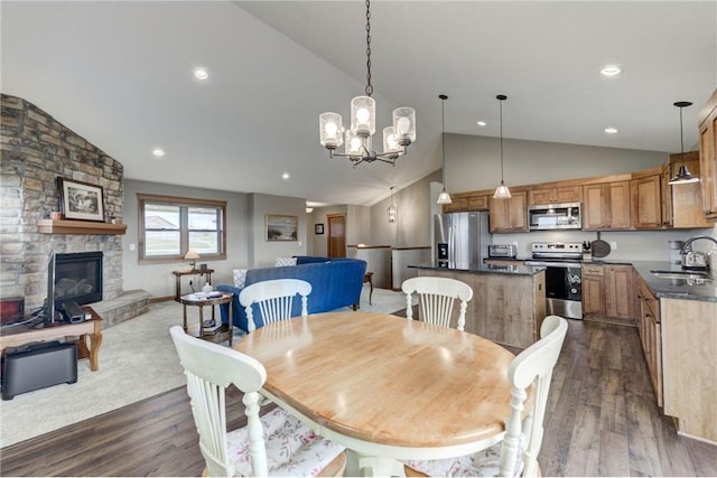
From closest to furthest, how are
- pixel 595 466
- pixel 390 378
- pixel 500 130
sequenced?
pixel 390 378
pixel 595 466
pixel 500 130

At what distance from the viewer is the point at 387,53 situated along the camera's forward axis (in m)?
3.26

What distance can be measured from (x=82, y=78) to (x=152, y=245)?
3.51m

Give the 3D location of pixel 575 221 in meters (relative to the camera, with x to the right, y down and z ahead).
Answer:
(3.35, -0.28, 4.90)

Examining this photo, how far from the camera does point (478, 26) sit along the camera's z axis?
2387 mm

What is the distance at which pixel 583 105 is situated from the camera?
3377 mm

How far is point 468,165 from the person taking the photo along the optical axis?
6207 mm

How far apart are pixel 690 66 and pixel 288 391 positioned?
134 inches

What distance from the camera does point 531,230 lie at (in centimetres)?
531

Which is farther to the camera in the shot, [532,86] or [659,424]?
[532,86]

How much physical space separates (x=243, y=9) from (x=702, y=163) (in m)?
4.11

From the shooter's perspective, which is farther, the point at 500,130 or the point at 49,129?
the point at 500,130

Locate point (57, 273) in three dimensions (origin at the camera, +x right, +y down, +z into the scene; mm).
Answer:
(-3249, 375, 3424)

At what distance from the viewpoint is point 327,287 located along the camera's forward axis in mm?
4578

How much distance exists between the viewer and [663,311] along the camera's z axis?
2.09 meters

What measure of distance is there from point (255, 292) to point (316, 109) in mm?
3767

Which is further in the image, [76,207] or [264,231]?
[264,231]

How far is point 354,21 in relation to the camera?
2834 mm

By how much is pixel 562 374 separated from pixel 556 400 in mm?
569

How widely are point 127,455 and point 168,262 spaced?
5260mm

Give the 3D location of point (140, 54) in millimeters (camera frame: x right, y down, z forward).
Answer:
(-2361, -2003, 3436)

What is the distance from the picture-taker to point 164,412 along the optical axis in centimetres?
236

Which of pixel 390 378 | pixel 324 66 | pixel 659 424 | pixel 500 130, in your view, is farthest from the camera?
pixel 500 130
